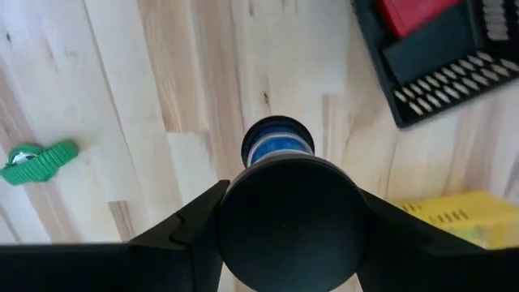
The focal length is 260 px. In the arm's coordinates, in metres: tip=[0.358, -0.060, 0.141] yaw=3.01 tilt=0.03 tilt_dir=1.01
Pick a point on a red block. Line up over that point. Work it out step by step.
Red block: at (408, 13)
Spot straight below the gripper: (285, 192)
Error right in the image ≈ 0.101 m
Error up in the image ≈ 0.078 m
Image right, in the arm's axes = (cos(yaw), sin(yaw)) = (cos(3.01), sin(3.01)) = (-0.991, 0.131)
Image up, in the arm's axes = (-sin(yaw), cos(yaw)) = (-0.131, -0.991)
Move = error right · image right + error up · image up = 0.101 · (-0.991, 0.131) + 0.078 · (-0.131, -0.991) = (-0.110, -0.064) m
Target = tip + move = (0.358, -0.060) + (-0.110, -0.064) = (0.248, -0.124) m
Length of the move = √((-0.110)² + (-0.064)²) = 0.127 m
Lined up before the move (within 0.02 m)? 0.127 ≥ 0.02, so no
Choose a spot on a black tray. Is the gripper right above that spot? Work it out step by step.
Black tray: at (467, 76)
Spot straight below the gripper: (285, 192)
Error right in the image ≈ 0.152 m
Error up in the image ≈ 0.032 m
Image right, in the arm's axes = (cos(yaw), sin(yaw)) = (cos(3.01), sin(3.01)) = (-0.991, 0.131)
Image up, in the arm's axes = (-sin(yaw), cos(yaw)) = (-0.131, -0.991)
Move = error right · image right + error up · image up = 0.152 · (-0.991, 0.131) + 0.032 · (-0.131, -0.991) = (-0.155, -0.012) m
Target = tip + move = (0.358, -0.060) + (-0.155, -0.012) = (0.203, -0.072) m
Length of the move = √((-0.155)² + (-0.012)²) = 0.155 m
Lined up (within 0.02 m)? 0.155 ≥ 0.02, so no
